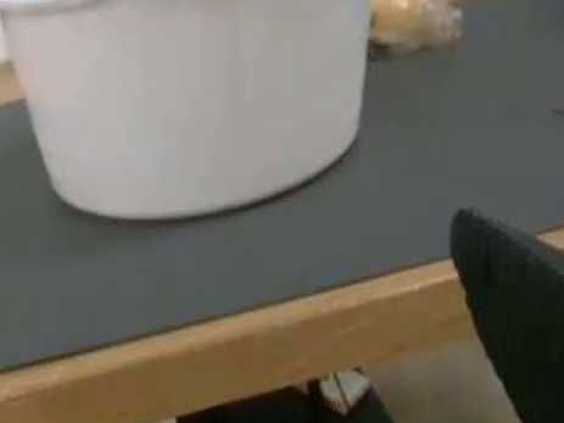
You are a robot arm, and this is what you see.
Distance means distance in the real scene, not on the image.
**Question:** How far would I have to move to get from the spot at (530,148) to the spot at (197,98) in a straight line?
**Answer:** 179 mm

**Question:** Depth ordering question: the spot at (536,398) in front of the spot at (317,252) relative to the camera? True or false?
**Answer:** true

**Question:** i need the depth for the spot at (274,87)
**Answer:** 284 mm

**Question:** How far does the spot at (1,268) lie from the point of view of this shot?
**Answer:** 281 mm

